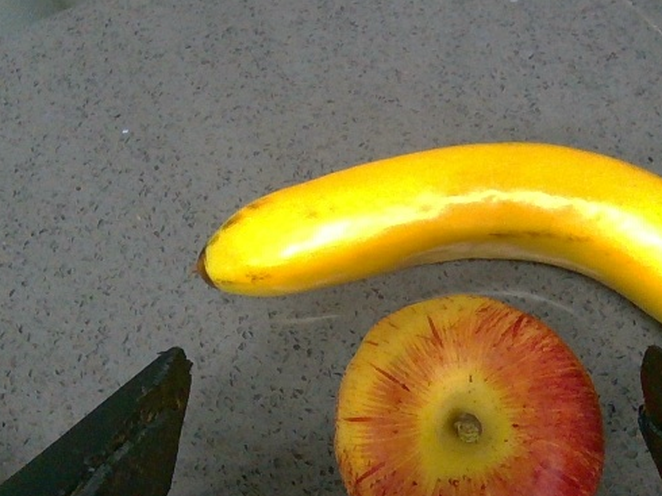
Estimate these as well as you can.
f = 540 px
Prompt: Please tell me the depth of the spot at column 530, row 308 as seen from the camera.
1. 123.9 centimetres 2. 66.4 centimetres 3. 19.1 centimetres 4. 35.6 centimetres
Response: 3.

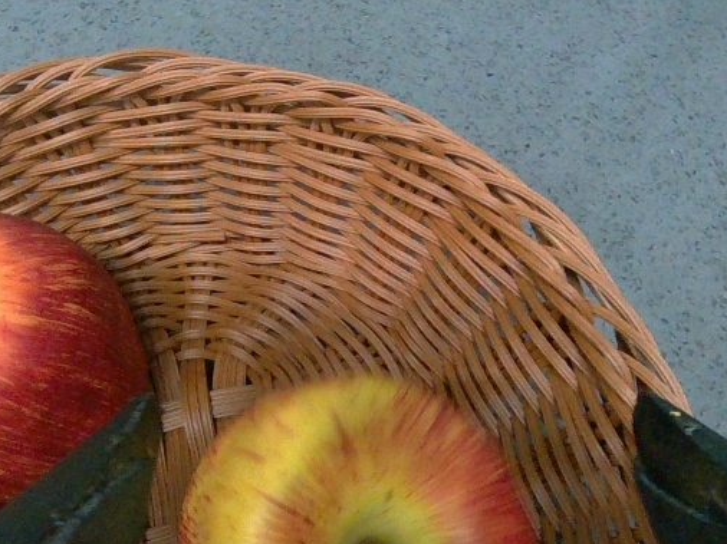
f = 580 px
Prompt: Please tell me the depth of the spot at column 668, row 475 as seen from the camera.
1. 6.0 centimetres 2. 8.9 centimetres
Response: 2.

